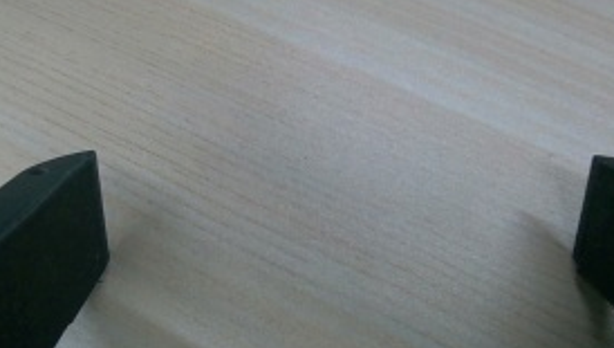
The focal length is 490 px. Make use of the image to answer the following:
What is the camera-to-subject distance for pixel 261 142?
0.470ft

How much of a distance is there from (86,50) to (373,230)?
0.11 meters

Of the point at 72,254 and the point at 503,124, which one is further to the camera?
the point at 503,124

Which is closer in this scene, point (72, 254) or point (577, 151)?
point (72, 254)

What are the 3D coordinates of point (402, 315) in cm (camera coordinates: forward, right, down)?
(12.5, 2.4, 3.5)

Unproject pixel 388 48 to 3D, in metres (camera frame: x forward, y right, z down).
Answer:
(0.159, 0.027, -0.042)

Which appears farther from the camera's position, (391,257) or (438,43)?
(438,43)

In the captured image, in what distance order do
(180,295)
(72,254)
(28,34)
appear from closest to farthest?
(72,254)
(180,295)
(28,34)

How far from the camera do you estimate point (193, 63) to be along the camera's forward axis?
0.507 feet

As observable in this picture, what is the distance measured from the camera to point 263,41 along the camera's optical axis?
0.16 metres

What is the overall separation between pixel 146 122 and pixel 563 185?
0.12 metres

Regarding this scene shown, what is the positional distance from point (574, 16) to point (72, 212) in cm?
16.9

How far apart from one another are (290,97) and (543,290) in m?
0.09

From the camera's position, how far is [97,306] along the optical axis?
0.11 meters

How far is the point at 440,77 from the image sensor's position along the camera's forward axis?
15.5 cm

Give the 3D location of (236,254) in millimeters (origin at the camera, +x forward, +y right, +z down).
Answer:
(129, -19, 21)

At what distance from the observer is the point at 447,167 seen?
0.14 metres

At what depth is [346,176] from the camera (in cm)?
13.9

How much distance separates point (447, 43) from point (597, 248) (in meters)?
0.09

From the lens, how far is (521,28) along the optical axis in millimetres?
165

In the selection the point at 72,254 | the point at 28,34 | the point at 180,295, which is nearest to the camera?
the point at 72,254

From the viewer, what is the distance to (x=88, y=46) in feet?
0.51

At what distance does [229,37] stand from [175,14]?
0.02 m
